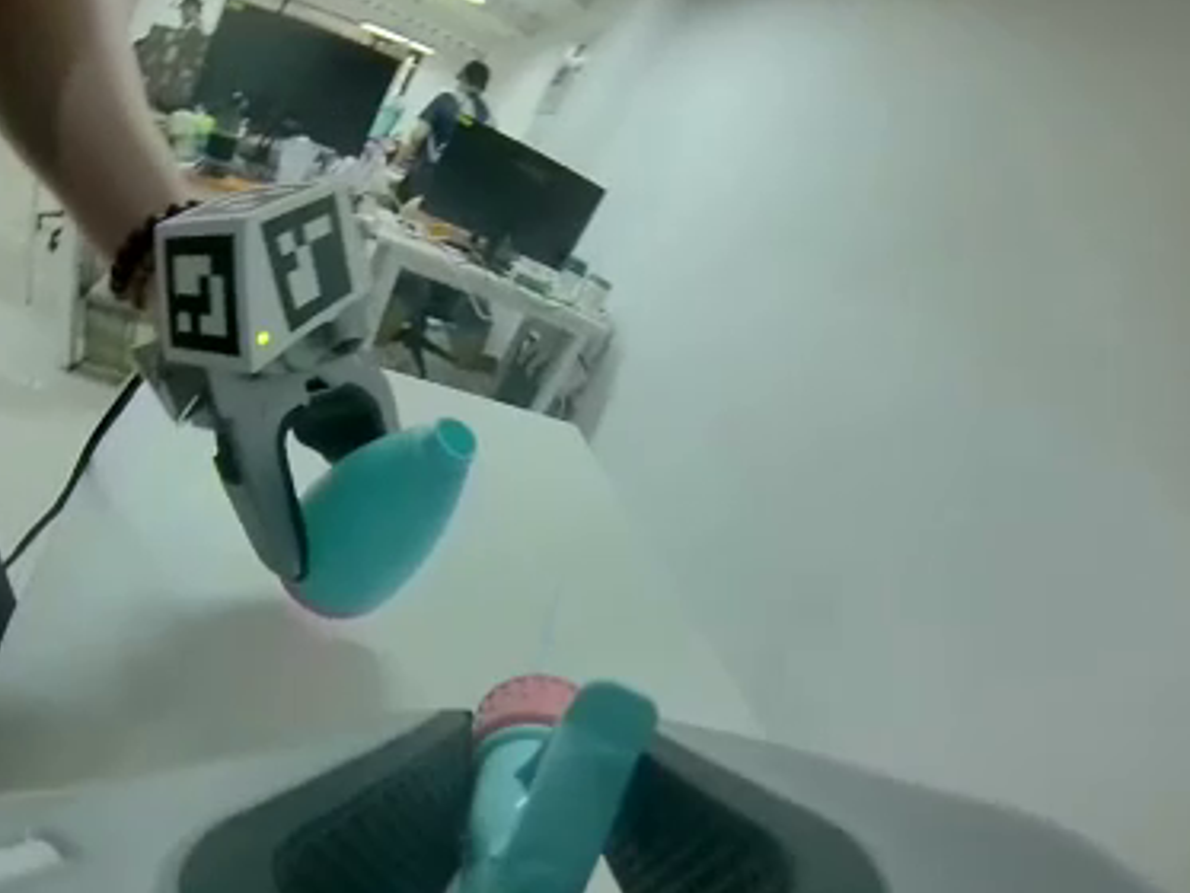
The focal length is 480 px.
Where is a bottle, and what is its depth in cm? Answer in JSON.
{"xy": [381, 515], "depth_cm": 23.4}
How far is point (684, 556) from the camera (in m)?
1.405
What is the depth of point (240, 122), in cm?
103.0
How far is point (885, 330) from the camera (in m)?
0.978
